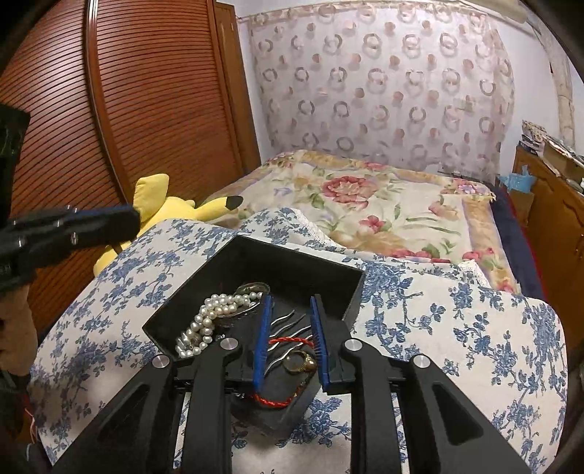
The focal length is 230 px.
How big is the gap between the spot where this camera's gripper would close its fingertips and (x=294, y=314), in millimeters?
78

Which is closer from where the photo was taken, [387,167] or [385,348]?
[385,348]

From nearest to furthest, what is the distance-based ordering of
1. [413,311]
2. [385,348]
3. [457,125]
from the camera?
[385,348]
[413,311]
[457,125]

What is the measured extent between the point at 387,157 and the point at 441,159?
488 mm

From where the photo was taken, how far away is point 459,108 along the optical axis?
112.9 cm

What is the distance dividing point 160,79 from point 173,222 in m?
0.797

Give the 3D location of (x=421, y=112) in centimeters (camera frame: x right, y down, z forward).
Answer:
(104.1, -105.9, 133.2)

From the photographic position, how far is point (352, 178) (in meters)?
1.073

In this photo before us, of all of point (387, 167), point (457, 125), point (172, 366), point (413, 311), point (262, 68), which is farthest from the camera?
point (262, 68)

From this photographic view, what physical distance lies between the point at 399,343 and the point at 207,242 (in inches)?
10.86

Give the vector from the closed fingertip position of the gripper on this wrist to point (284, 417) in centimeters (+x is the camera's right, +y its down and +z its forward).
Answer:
(-0.4, 4.9, -4.1)

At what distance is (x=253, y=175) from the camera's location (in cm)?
116.3

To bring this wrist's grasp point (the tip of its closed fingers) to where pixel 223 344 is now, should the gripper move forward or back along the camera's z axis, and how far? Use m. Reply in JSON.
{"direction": "back", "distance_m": 0.052}

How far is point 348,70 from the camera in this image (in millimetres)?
1373

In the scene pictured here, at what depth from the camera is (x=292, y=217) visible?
0.764m

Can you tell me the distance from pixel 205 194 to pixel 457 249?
3.756 feet

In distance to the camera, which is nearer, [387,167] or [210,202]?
[210,202]

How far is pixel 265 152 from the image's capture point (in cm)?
218.6

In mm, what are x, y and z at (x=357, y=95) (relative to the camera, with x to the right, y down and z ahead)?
(552, -1236, 1491)

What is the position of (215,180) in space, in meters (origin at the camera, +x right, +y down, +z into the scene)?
(-0.408, -0.354, 1.133)

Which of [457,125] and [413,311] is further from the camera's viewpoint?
[457,125]

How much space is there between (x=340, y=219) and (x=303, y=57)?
5.428 feet

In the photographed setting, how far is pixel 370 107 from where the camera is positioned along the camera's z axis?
151.1 centimetres

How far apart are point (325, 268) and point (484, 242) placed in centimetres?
78.9

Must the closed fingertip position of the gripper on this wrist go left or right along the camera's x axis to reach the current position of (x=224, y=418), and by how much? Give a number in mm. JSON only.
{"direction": "left", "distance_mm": 20}

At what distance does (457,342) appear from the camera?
14.5cm

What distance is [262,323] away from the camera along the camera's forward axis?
95 millimetres
